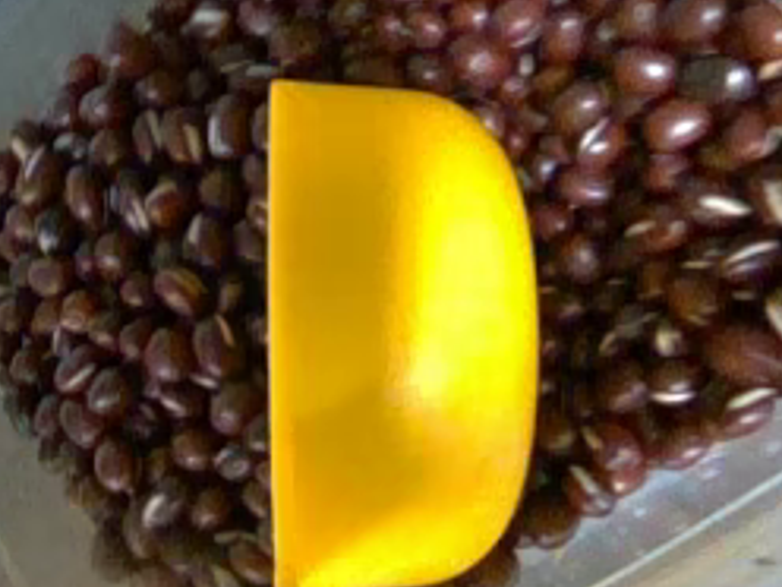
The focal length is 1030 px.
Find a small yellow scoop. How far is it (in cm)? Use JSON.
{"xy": [402, 285], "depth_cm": 10.1}
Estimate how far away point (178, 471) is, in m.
0.14
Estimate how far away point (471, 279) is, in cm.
10.3
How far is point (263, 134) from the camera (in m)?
0.13
